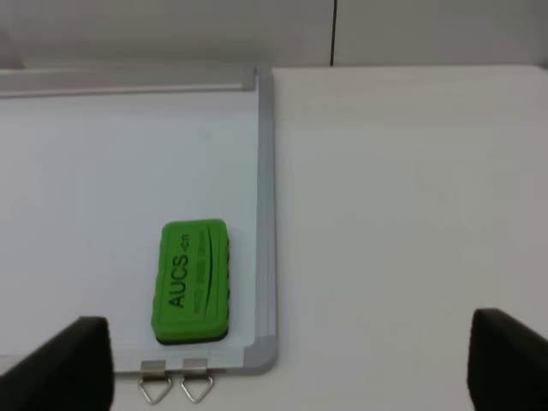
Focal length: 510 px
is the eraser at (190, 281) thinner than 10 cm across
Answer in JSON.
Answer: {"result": true}
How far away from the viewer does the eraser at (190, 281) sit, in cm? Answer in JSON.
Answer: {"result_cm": 41.6}
